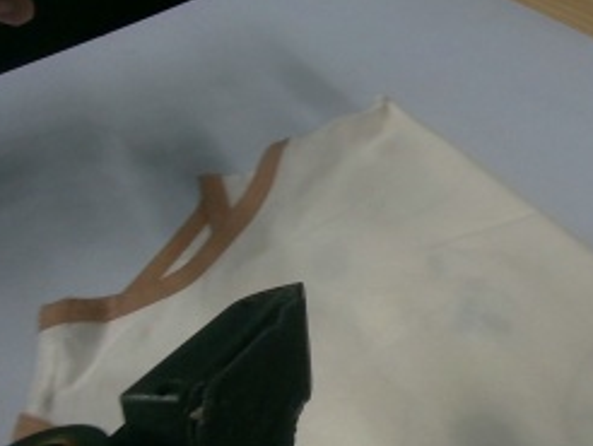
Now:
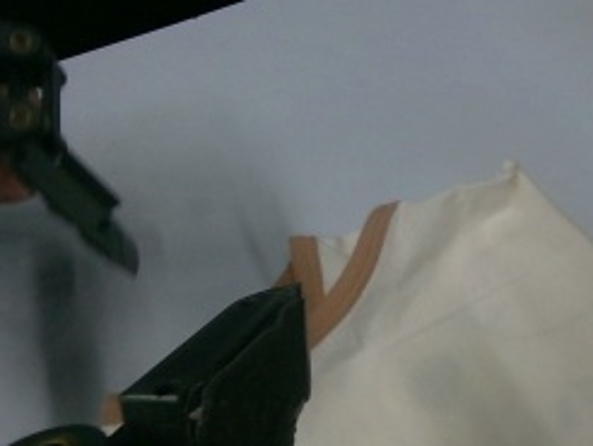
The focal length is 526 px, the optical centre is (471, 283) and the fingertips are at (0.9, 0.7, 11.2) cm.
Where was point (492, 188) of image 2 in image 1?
[366, 117]
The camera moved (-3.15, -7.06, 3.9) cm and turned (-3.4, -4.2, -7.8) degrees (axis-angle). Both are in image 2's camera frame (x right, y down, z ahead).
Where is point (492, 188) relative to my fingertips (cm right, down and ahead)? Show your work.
Match in image 1: (366, 117)
Lens distortion: small
Without the rotation = (366, 117) rotated by (3.4, 4.2, 7.8) degrees = (429, 74)
Disparity in y = 74 - 188 = -114 px
Pixels from centre = 74 - 283 = -209 px
Depth = (focal length · move down - pixels from centre · move ahead) / disparity = (526 · (-7.06) - (-209) · 3.9) / (-114) = (-3713.56 - (-815.1)) / (-114) = -2898.46 / (-114) = 25.4 cm
Right of the camera = (x - centre x) · depth / focal length = (492 - 471) · 25.4 / 526 = 1.0 cm
Down from the camera = (y - centre y) · depth / focal length = (188 - 283) · 25.4 / 526 = -4.6 cm
From the fingertips = (right, down, depth) - fingertips = (1.0, -4.6, 25.4) - (0.9, 0.7, 11.2) = (0.1, -5.3, 14.2) cm
Between the fingers? no
